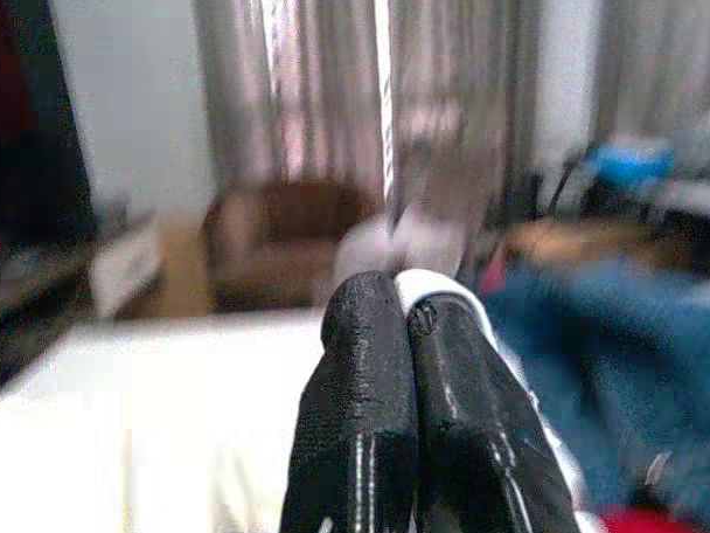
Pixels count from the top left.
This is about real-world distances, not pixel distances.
est. distance pixel (380, 281) to pixel (402, 329) - 1.7 cm
Distance (pixel (514, 409), pixel (464, 299)) - 2.6 cm
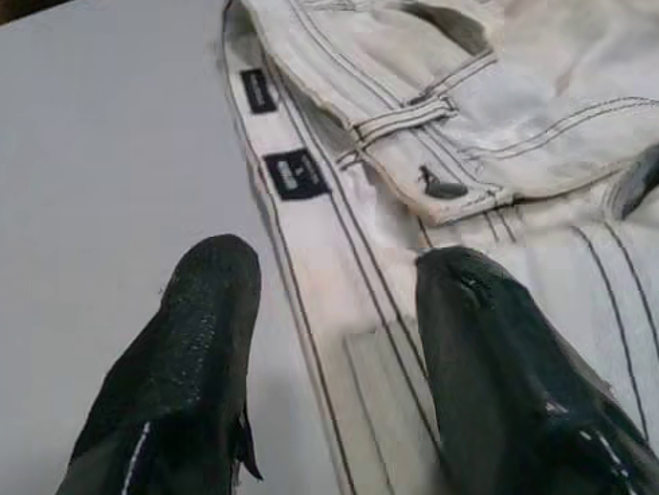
est. distance pixel (242, 272) to pixel (365, 129) - 18.3 cm
Distance (pixel (366, 175), pixel (424, 326)) - 14.5 cm
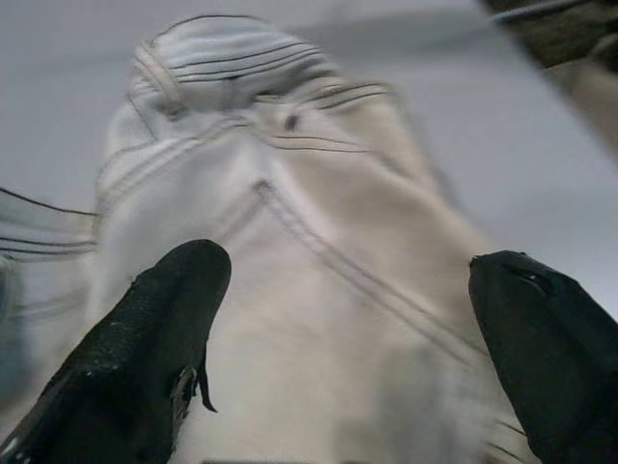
est. distance pixel (270, 62) to pixel (330, 276) - 12.2 cm
Distance (pixel (229, 130), pixel (578, 445)) - 17.5 cm
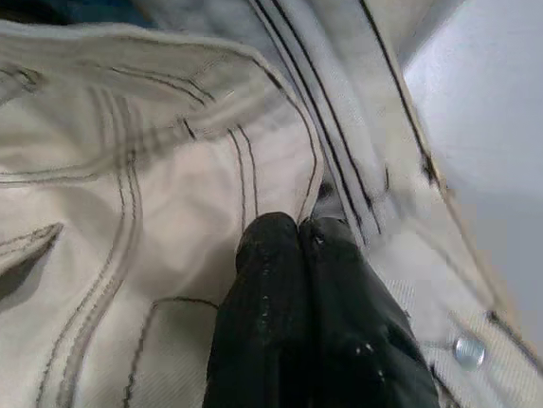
est. distance pixel (488, 44) to pixel (135, 217) - 12.3 cm
Distance (pixel (140, 187), pixel (483, 110)) - 11.0 cm
